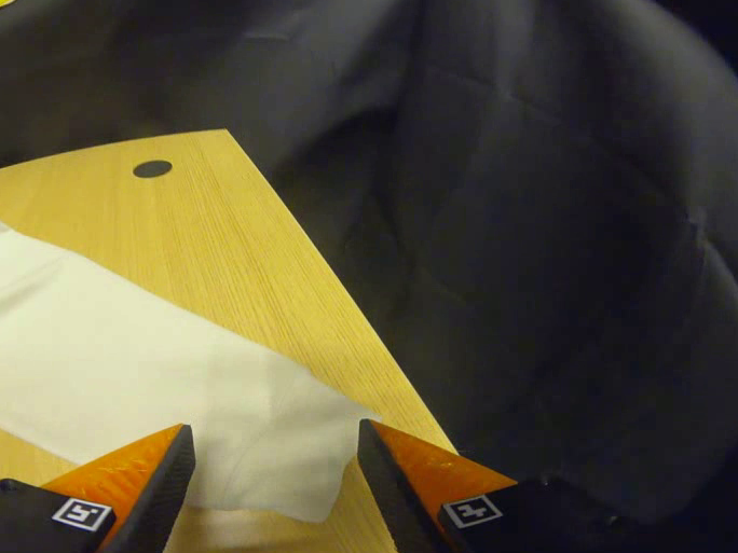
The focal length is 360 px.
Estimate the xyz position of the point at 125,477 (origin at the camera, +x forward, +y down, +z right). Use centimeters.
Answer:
(7.5, 7.8, -7.4)

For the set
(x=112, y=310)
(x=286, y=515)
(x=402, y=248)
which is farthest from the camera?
(x=402, y=248)

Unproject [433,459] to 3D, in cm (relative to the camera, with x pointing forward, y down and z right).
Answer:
(11.0, 7.5, 2.8)

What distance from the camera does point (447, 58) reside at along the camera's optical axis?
496mm

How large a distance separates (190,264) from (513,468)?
30.03 inches

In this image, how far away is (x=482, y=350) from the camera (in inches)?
24.07

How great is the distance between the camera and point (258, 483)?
147mm

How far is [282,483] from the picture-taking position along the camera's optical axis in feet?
0.495

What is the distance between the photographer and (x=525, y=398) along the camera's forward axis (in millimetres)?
570

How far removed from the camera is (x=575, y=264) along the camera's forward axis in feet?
1.554

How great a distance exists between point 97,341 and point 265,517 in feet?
0.558

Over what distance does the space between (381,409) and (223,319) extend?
5.10 inches

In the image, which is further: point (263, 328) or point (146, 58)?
point (146, 58)

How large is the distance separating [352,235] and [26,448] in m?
0.715

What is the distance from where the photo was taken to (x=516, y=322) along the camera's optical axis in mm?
558

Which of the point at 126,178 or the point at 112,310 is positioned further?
the point at 126,178

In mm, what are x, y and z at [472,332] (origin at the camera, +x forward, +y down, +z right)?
(618, 115, 195)

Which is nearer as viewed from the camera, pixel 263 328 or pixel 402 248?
pixel 263 328

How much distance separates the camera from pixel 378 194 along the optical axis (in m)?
0.690

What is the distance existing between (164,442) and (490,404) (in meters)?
0.645

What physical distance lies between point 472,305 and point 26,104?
0.854 meters

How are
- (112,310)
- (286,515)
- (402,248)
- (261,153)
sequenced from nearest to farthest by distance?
1. (286,515)
2. (112,310)
3. (261,153)
4. (402,248)

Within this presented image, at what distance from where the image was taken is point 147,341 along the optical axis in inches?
7.57
